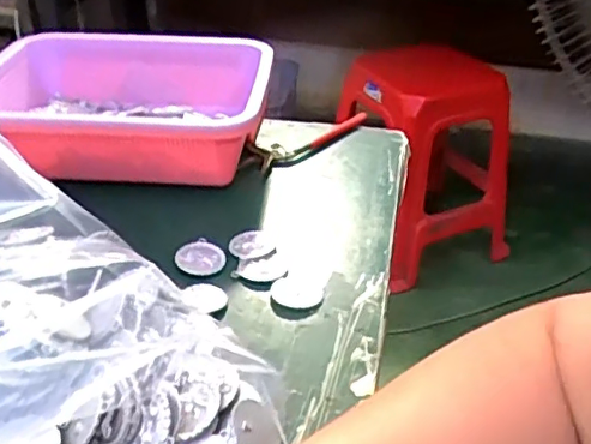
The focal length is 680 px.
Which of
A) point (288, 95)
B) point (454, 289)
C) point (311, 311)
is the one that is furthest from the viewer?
point (288, 95)

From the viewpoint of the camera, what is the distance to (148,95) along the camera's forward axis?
0.726 meters

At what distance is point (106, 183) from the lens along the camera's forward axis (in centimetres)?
60.5

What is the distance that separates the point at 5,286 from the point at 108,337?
7.8 centimetres

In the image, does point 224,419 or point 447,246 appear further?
point 447,246

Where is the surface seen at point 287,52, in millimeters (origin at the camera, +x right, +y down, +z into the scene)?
(-27, -549, 2182)

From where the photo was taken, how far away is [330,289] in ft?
1.635

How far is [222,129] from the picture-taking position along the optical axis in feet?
1.782

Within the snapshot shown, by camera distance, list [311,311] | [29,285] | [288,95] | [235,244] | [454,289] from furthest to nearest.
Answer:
[288,95], [454,289], [235,244], [311,311], [29,285]

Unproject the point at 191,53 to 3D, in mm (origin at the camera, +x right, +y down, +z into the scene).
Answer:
(-107, -173, 691)

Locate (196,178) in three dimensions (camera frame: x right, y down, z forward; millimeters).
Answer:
(-86, -38, 583)

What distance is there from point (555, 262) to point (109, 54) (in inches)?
48.79

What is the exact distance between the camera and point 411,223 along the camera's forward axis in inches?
60.44

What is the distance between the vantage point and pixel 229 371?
388 mm

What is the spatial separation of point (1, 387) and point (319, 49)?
187.8cm

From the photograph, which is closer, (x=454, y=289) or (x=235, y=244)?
(x=235, y=244)

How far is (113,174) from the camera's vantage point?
1.958 feet

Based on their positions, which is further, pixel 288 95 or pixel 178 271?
pixel 288 95

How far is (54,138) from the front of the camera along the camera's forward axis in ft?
1.872

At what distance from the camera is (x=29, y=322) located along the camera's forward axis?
374mm

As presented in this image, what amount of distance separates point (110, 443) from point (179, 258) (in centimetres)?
17.9

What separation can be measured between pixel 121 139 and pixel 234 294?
16.7 cm

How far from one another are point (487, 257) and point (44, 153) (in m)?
1.412
